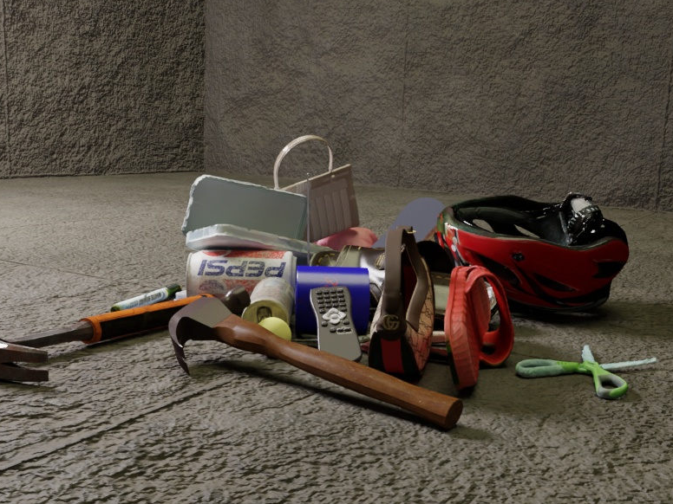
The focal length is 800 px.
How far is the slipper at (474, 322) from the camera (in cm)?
84.2
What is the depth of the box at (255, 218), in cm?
110.3
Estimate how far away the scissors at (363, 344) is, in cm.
89.0
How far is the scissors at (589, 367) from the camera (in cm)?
84.1
